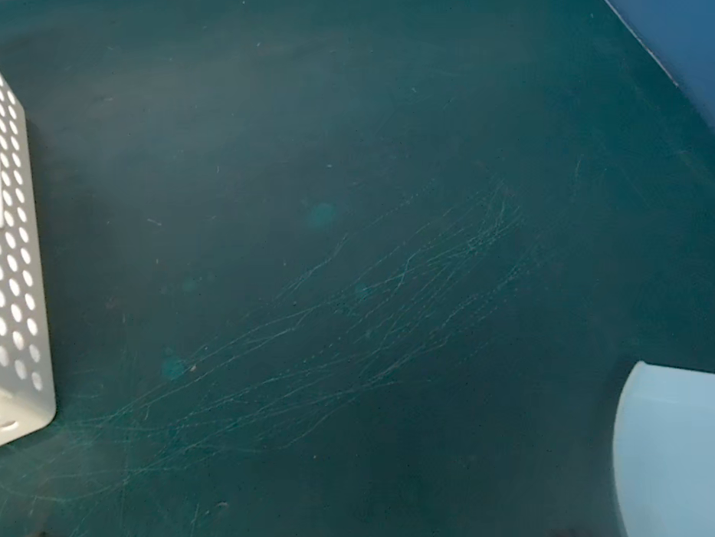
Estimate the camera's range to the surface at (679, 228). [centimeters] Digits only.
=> 32.1
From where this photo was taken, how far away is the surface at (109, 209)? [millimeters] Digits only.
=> 323
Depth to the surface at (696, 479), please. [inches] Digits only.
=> 9.7
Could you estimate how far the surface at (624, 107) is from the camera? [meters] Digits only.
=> 0.370
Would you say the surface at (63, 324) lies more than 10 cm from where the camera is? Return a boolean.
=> True
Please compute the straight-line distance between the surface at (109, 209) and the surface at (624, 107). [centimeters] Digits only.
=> 34.8
